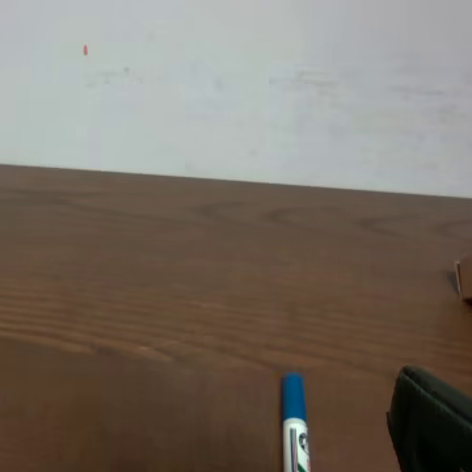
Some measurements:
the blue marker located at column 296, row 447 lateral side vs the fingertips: right
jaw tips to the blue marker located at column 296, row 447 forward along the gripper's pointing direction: 3.9 inches
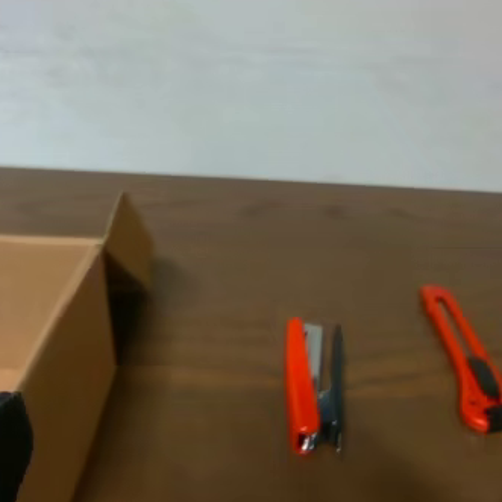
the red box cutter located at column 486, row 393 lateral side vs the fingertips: right
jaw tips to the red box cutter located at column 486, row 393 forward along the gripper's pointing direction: 6.9 inches
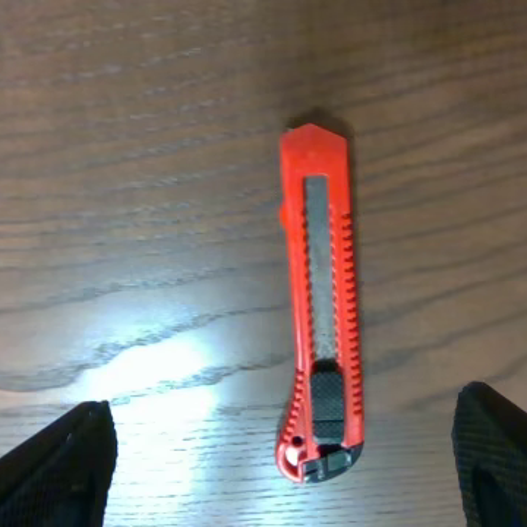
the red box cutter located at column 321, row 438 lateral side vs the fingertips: right
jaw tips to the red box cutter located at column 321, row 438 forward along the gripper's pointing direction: 3.0 inches
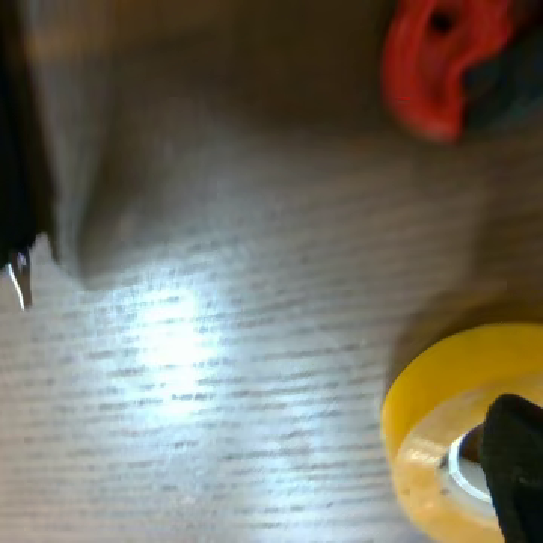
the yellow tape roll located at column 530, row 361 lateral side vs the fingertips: right
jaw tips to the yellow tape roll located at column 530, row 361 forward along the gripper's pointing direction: 0.5 inches
